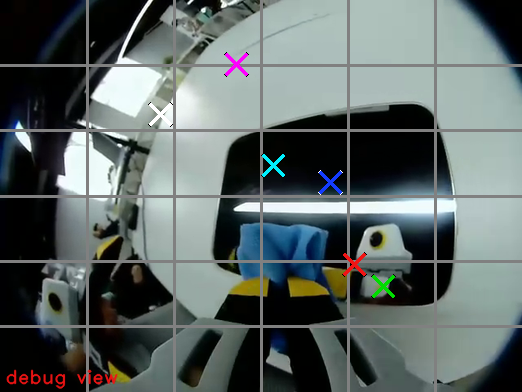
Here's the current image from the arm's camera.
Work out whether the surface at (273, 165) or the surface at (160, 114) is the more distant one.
The surface at (160, 114)
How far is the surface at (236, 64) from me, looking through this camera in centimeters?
30.4 centimetres
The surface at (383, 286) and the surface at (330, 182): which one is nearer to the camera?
The surface at (383, 286)
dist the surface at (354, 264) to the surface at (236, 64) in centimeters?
43.4 centimetres
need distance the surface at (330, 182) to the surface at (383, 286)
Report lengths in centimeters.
8.8 centimetres
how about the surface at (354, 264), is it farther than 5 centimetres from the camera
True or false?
True
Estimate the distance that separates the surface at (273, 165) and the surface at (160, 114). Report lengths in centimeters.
503.4 centimetres
